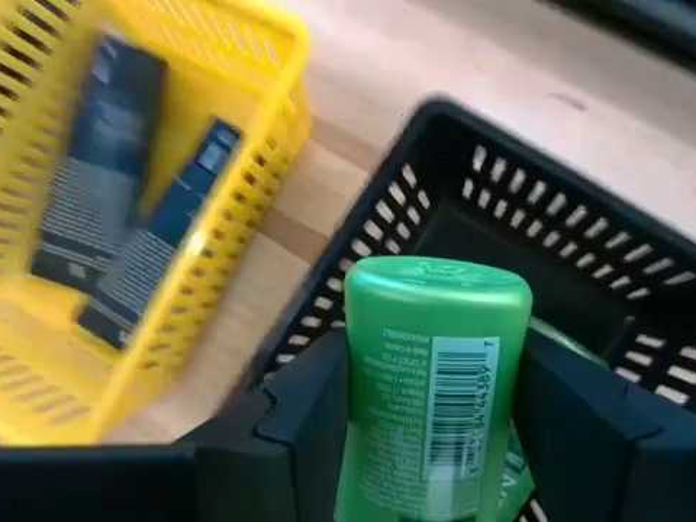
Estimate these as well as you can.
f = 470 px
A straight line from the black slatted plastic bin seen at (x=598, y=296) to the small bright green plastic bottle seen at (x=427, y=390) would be 11.1 centimetres long.
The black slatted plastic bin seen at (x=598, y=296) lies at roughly 16.2 centimetres from the camera.
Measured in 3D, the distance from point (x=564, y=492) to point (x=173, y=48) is 20.4 centimetres.
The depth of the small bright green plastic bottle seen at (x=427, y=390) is 8.3 centimetres.
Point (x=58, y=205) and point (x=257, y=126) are 10.9 centimetres apart.
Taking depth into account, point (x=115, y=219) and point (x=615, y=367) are 19.8 centimetres apart.
